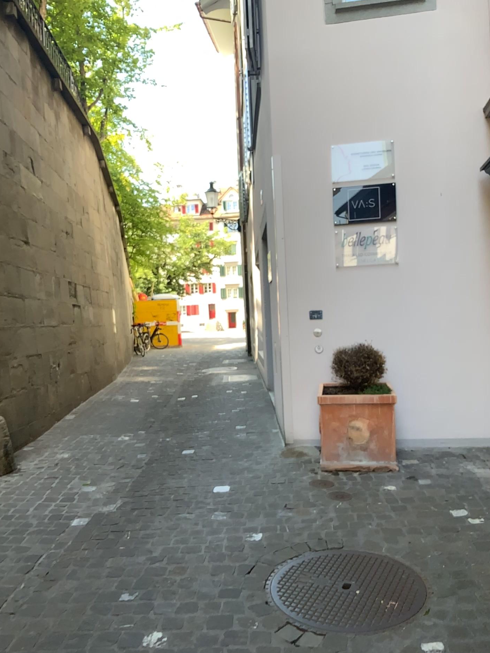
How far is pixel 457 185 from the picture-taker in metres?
4.51

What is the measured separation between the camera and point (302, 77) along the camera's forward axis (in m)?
4.72

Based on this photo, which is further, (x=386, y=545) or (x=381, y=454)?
(x=381, y=454)

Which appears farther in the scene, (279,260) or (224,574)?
(279,260)

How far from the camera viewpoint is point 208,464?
4.45m

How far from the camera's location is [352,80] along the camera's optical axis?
4644 millimetres

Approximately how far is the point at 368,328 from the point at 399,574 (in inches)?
92.9

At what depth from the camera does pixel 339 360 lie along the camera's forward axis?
4138mm

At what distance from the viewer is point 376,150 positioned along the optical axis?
4.61m

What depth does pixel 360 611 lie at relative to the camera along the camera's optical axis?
2.33 metres

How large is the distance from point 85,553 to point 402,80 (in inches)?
164

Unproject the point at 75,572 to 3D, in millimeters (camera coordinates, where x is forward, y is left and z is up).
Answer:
(2843, 858, -1241)

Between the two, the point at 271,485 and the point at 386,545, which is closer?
the point at 386,545

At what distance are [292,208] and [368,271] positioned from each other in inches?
32.4

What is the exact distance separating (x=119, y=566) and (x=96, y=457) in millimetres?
2020

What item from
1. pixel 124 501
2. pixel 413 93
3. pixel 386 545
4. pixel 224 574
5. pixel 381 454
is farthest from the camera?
pixel 413 93

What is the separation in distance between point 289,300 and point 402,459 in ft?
5.09

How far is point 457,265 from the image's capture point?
4.53 metres

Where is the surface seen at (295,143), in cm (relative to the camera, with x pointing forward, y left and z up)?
(472, -42, 154)

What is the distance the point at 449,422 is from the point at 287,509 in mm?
1825

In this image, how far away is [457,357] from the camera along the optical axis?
4.55 meters

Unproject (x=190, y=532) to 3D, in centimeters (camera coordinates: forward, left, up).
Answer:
(320, 31, -117)

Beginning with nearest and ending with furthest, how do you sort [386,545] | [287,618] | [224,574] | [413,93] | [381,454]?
1. [287,618]
2. [224,574]
3. [386,545]
4. [381,454]
5. [413,93]
